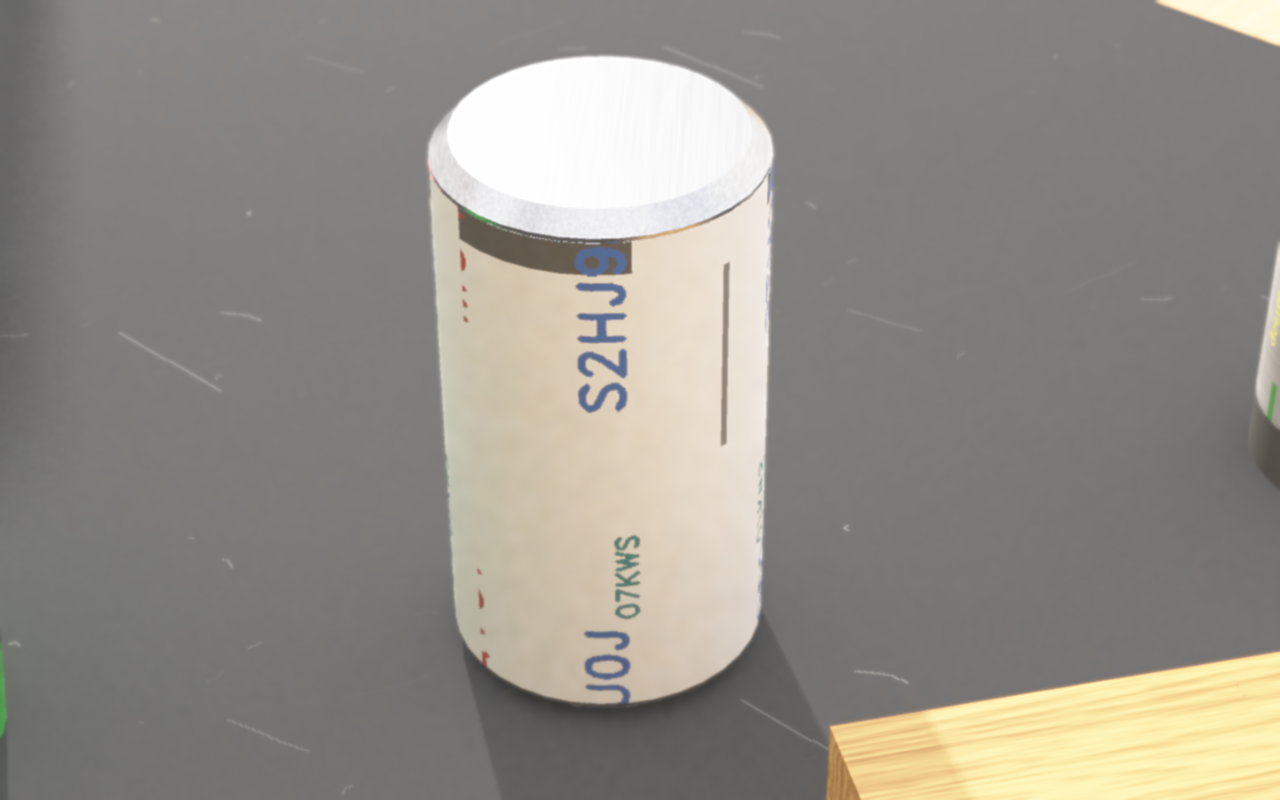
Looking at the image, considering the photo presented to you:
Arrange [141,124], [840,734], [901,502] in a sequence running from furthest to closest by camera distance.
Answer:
[141,124] > [901,502] > [840,734]

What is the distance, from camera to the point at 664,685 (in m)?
0.535

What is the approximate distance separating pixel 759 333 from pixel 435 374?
15.3 cm

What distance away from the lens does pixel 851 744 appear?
45.7cm

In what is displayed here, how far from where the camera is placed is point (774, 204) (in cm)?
70.6

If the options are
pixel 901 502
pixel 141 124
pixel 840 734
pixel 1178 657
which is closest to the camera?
pixel 840 734

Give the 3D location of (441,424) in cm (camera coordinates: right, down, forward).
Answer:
(-4.8, 0.6, 62.3)

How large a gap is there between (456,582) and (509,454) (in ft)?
0.173

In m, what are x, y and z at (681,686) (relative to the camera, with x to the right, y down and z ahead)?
(0.009, 0.059, 0.537)

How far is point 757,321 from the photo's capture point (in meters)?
0.503

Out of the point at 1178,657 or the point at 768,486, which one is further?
the point at 768,486

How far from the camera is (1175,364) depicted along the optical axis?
642mm

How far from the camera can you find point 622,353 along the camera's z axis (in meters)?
0.484

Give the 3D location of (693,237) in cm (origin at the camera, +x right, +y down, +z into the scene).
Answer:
(1.0, -3.0, 47.5)

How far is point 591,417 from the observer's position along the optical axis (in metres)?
0.492

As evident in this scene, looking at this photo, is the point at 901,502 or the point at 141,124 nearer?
the point at 901,502

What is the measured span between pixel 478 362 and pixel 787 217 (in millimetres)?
219

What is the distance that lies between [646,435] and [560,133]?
0.060 meters

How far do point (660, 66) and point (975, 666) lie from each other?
0.476ft

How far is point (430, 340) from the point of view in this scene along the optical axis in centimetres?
65.3

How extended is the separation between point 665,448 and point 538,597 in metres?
0.045

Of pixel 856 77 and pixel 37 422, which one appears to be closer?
pixel 37 422

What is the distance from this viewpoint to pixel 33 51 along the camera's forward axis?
781mm
